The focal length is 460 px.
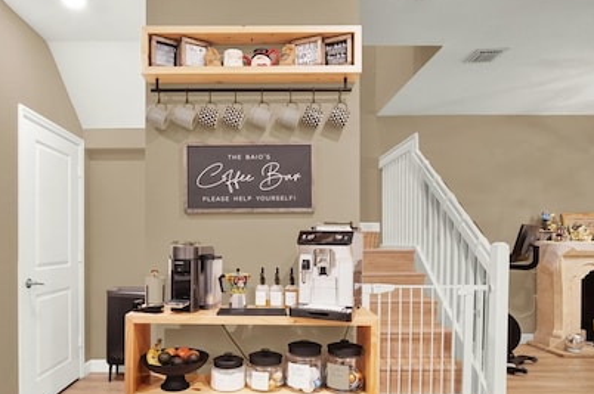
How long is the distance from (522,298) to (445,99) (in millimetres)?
2616

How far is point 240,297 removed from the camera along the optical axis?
2040 millimetres

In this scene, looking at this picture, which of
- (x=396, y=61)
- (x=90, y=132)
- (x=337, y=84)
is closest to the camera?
(x=337, y=84)

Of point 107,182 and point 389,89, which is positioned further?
point 389,89

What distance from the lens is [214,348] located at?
227 centimetres

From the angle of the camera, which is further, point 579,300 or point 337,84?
point 579,300

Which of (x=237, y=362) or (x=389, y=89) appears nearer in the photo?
(x=237, y=362)

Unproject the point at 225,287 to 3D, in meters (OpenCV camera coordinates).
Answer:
(-0.36, 0.45, 2.23)

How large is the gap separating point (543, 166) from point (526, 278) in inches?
54.5

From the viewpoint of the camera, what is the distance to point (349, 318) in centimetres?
186

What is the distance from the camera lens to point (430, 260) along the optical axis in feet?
13.4

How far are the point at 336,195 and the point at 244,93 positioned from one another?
0.70 m

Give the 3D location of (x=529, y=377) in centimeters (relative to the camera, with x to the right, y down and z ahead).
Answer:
(209, 164, 423)

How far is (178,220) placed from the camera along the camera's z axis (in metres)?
2.31

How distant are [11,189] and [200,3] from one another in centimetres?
166

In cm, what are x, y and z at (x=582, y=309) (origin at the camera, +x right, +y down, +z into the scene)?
(331, 133, 558)

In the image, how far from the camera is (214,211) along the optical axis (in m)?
2.32

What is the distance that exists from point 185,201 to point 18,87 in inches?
62.9

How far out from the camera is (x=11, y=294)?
273cm

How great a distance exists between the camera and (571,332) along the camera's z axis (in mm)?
5190

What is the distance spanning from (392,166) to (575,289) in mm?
2438

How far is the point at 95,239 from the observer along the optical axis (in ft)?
13.0

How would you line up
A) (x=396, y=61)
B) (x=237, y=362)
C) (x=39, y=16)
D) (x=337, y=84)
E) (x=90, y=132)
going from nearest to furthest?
(x=237, y=362) → (x=337, y=84) → (x=39, y=16) → (x=90, y=132) → (x=396, y=61)
